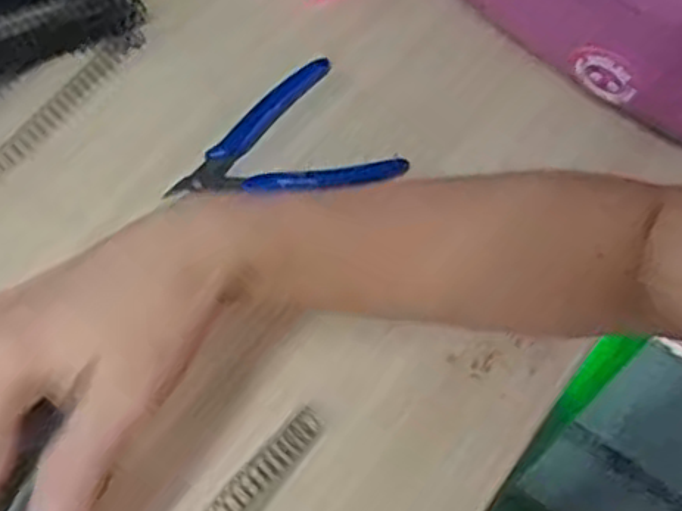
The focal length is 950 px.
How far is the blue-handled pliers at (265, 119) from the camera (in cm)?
51.1
